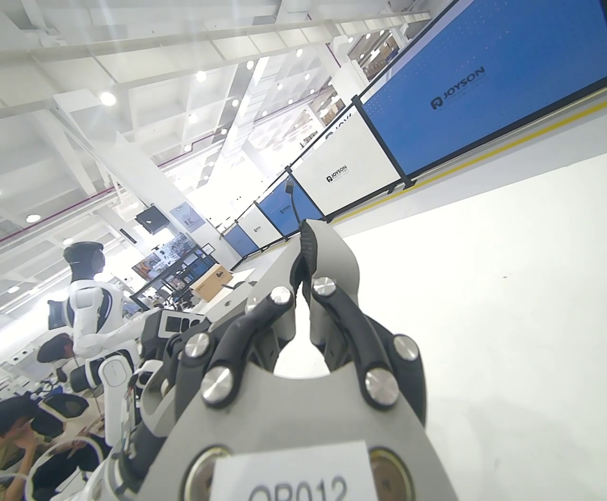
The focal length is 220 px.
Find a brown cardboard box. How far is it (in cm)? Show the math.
Pixel: (207, 286)
Endpoints: (198, 295), (225, 268)
Size in the image = sqrt((225 - 198)^2 + (295 - 268)^2) = 38 px
Actual size: about 27.1 cm
Distance = focal length * actual size / size in the image = 220 * 27.1 / 38 = 156.9 cm
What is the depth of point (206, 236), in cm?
448.5
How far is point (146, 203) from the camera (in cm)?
414.9
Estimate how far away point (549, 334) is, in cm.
18.3
